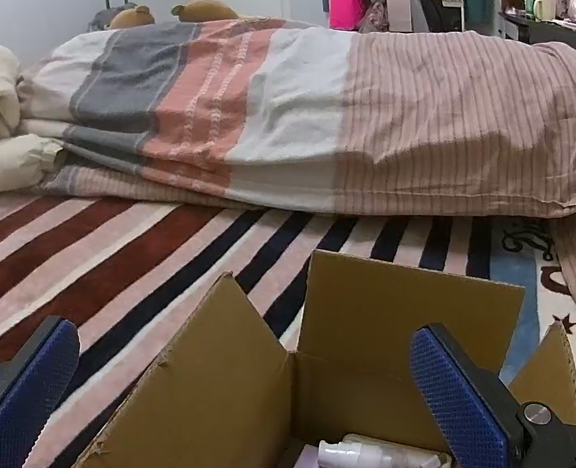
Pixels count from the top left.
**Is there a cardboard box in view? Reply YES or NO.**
YES.

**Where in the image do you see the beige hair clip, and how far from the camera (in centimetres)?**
There isn't a beige hair clip in this view.

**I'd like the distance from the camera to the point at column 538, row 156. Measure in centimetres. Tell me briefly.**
Estimated at 42.8 cm.

